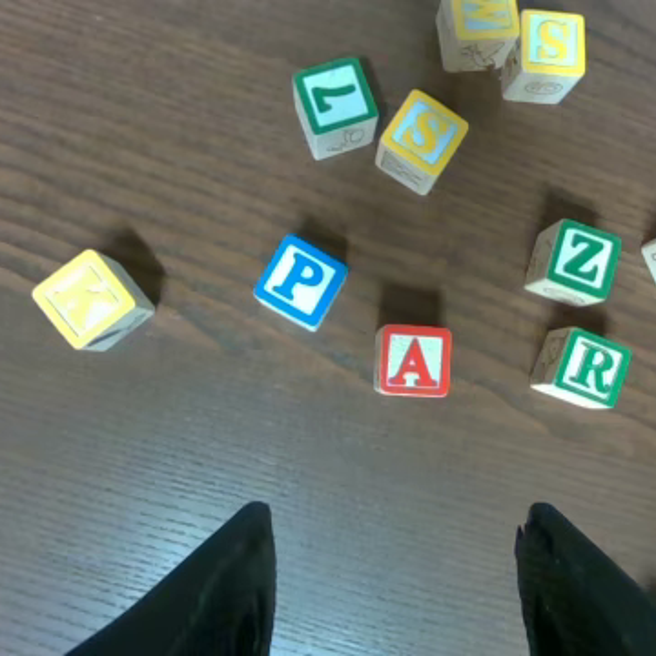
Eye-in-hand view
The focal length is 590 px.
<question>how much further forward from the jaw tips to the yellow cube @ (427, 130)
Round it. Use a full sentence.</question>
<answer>Moving straight along its axis, the tool tip reaches the level of the yellow cube @ (427, 130) after 20 cm.</answer>
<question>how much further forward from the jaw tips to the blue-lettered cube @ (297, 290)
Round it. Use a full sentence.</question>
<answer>Moving straight along its axis, the tool tip reaches the level of the blue-lettered cube @ (297, 290) after 16 cm.</answer>
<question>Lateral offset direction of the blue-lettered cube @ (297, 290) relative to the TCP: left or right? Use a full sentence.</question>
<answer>To grasp the blue-lettered cube @ (297, 290), the jaws have to slide left.</answer>
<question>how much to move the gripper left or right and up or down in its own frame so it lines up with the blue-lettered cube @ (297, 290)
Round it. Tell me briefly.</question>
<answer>Go 4 cm left and 2 cm down.</answer>
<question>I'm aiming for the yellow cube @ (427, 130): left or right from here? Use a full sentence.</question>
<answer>The side of the gripper that the yellow cube @ (427, 130) is on is the right.</answer>
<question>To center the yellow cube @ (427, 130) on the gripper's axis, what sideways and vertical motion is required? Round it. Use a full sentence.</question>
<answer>It's 2 cm right and 4 cm up in the gripper's frame.</answer>
